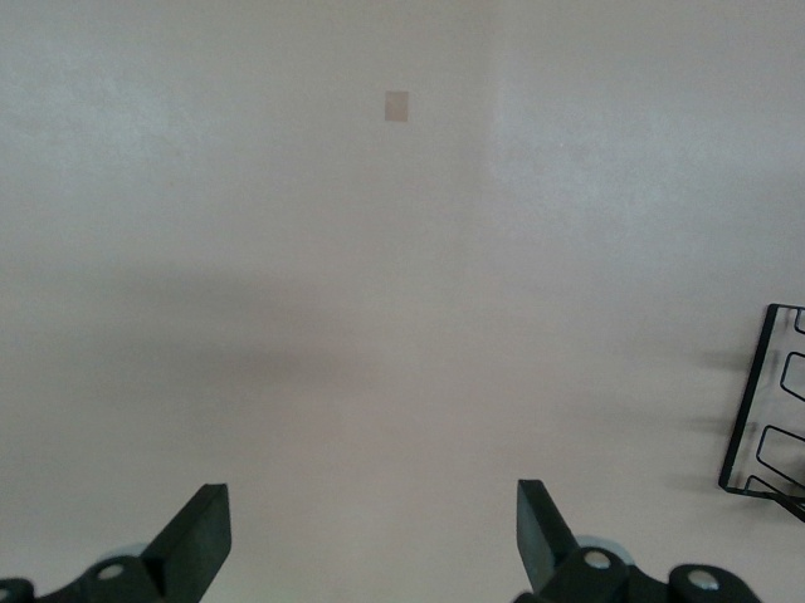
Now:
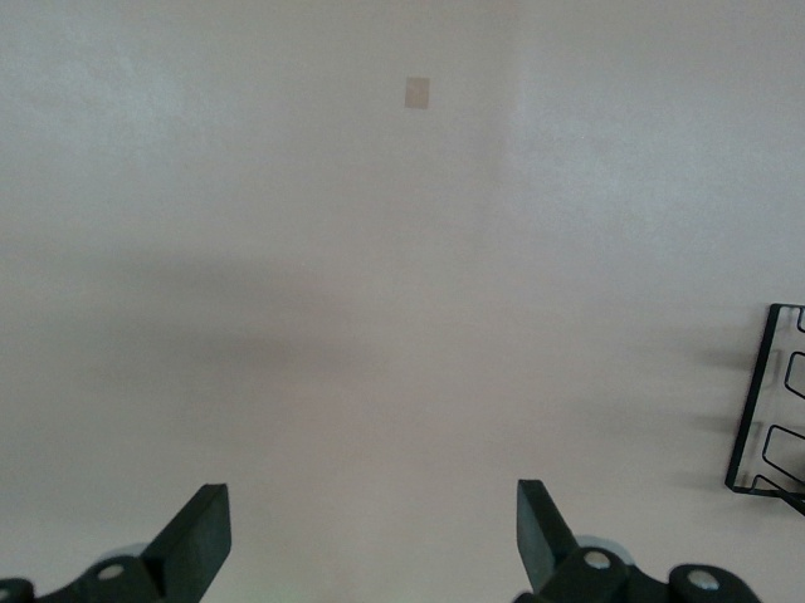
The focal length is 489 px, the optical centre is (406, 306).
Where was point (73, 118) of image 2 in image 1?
[59, 140]
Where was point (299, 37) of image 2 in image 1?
[280, 55]
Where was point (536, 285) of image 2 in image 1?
[521, 292]
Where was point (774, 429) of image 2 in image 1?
[768, 429]
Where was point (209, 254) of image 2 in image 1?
[196, 270]
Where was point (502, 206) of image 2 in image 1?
[484, 215]
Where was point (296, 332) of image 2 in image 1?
[284, 345]
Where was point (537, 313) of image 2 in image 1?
[523, 320]
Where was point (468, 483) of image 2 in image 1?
[460, 491]
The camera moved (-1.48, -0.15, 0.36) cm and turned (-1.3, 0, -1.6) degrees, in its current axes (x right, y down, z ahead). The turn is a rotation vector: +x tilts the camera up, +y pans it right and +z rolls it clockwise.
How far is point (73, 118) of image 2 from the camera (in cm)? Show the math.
Same point in image 1: (59, 140)
Lens distortion: small
Without the rotation = (59, 140) rotated by (1.3, 0, 1.6) degrees = (61, 118)
Disparity in x = 61 - 73 = -12 px
Pixels from centre = 61 - 406 = -345 px
Depth = (focal length × move right - pixels from centre × move ahead) / disparity = (489 × (-1.48) - (-345) × 0.36) / (-12) = (-723.72 - (-124.2)) / (-12) = -599.52 / (-12) = 50.0 cm
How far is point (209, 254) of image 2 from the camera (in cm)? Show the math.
Same point in image 1: (196, 270)
Lens distortion: small
Without the rotation = (196, 270) rotated by (1.3, 0, 1.6) degrees = (197, 253)
Disparity in x = 197 - 209 = -12 px
Pixels from centre = 197 - 406 = -209 px
Depth = (focal length × move right - pixels from centre × move ahead) / disparity = (489 × (-1.48) - (-209) × 0.36) / (-12) = (-723.72 - (-75.24)) / (-12) = -648.48 / (-12) = 54.0 cm
